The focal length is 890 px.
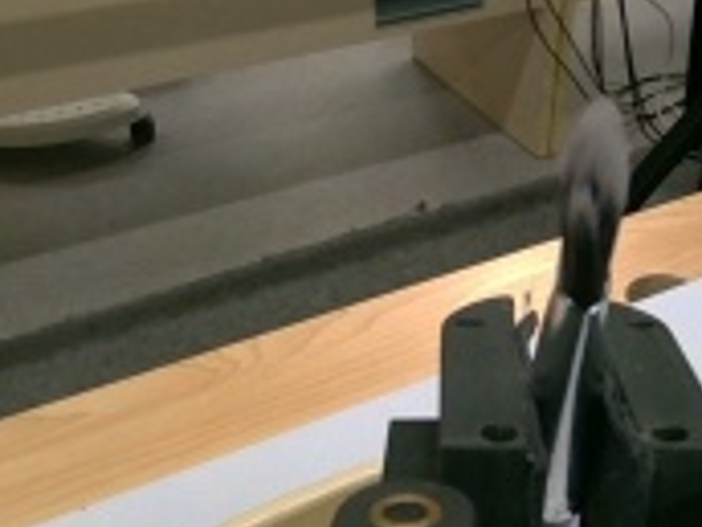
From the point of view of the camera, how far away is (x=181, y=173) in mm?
1850

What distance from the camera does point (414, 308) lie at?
53.2 cm

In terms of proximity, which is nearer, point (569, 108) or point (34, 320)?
point (34, 320)

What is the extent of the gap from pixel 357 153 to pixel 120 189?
47.5cm

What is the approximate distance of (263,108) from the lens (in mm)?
2065

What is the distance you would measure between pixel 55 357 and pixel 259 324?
312 mm

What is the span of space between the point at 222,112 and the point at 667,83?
1.014 metres

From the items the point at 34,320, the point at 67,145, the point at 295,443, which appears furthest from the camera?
the point at 67,145

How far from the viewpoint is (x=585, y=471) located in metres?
0.092

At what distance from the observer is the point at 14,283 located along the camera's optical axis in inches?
62.21

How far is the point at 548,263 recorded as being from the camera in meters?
0.564

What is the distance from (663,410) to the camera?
0.265 feet

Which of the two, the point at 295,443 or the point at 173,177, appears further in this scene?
the point at 173,177

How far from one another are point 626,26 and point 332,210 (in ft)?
2.475

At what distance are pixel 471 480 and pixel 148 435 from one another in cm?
40.5

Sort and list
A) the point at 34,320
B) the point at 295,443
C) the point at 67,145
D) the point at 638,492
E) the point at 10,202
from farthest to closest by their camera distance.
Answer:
the point at 67,145, the point at 10,202, the point at 34,320, the point at 295,443, the point at 638,492

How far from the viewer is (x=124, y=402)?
483 millimetres

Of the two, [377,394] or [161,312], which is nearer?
[377,394]

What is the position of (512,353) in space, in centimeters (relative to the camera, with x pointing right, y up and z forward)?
(1.8, -1.0, 9.6)

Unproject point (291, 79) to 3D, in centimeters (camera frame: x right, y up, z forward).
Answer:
(-13.2, 43.4, 217.5)

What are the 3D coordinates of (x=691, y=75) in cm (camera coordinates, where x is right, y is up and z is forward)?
(61.0, 33.6, 154.4)

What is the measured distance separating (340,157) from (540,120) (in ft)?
1.379

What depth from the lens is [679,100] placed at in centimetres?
197.3
